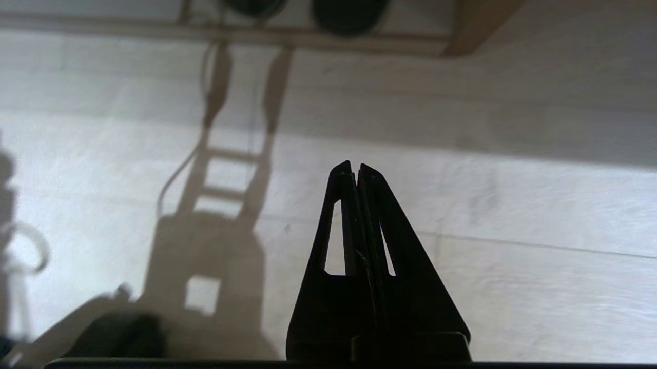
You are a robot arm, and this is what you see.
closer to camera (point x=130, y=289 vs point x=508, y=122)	point x=508, y=122
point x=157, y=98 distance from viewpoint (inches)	19.8
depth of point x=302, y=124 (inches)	19.1
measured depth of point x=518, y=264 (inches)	18.6
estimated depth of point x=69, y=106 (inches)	20.3
